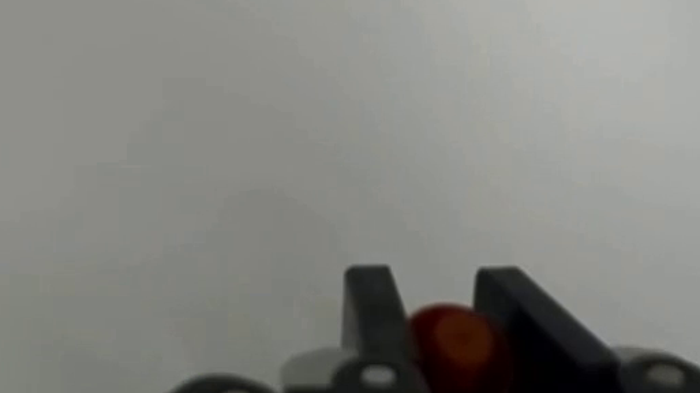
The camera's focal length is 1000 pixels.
[request] Estimate the distance that separates pixel (430, 236) and the marker at (461, 359).
[reply] 8.1 cm.
[request] Estimate the distance that separates pixel (26, 228) and pixel (250, 270).
[reply] 5.0 cm.
[request] Estimate the distance that separates pixel (107, 220) and pixel (678, 186).
[reply] 12.9 cm.
[request] Estimate the distance that separates pixel (229, 160) and pixel (692, 253).
[reply] 10.9 cm.
[request] Estimate depth: pixel (692, 253).
[reply] 23.9 cm.
[request] Need depth of pixel (678, 186) from the camera.
[reply] 23.5 cm.
[request] For this image, is the camera closer to the marker at (461, 359) or not, when compared with pixel (107, 220)?
[reply] Yes.
